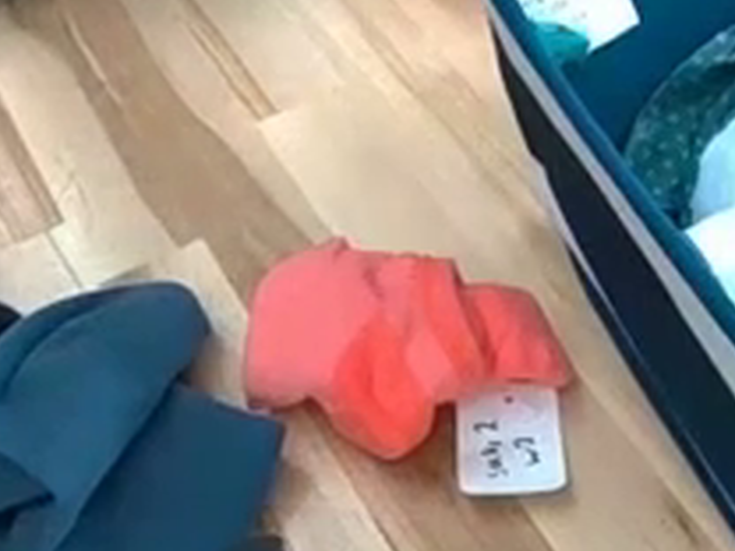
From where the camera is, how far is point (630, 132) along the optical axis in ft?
1.408

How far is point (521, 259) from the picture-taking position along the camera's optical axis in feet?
1.449

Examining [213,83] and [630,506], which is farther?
[213,83]

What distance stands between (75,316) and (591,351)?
0.184 metres

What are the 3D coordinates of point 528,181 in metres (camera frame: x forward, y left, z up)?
(0.467, -0.067, 0.038)

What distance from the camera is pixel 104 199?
49.8 centimetres

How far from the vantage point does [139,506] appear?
375mm

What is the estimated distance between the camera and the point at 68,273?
0.474m

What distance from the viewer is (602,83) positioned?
42.0 centimetres

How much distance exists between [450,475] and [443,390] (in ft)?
0.121

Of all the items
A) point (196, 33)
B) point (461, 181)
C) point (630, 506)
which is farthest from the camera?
point (196, 33)

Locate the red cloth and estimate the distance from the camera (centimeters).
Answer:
[386,344], 37.2 centimeters

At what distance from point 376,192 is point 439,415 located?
0.114m

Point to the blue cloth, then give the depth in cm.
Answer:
[104,453], 37.2 cm

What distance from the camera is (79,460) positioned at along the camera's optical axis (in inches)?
14.43

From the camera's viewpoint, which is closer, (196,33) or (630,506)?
(630,506)

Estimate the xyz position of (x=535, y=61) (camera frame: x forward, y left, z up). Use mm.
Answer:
(323, -48, 59)

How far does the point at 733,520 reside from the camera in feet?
1.147

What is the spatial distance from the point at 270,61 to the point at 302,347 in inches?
7.87
